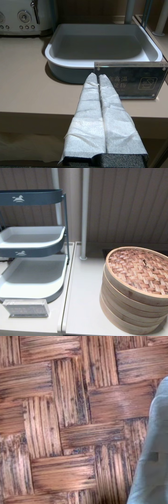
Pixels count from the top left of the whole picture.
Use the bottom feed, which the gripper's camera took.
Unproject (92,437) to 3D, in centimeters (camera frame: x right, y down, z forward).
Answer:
(0.4, 0.7, 13.9)

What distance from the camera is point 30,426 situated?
146 millimetres

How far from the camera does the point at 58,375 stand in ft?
0.474

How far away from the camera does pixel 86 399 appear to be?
14.1 centimetres

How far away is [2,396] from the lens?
0.146 metres

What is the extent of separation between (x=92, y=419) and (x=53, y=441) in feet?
0.059

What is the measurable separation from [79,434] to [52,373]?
27 millimetres

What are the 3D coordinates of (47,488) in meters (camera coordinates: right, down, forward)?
(-0.013, 0.027, 0.145)

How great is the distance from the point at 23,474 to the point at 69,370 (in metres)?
0.045

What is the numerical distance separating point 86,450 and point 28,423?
2.6 centimetres

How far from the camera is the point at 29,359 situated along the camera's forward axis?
0.478ft

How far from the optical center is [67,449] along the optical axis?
14.2 cm

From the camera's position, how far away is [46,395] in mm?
146

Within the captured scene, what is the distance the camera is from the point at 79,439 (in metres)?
0.140
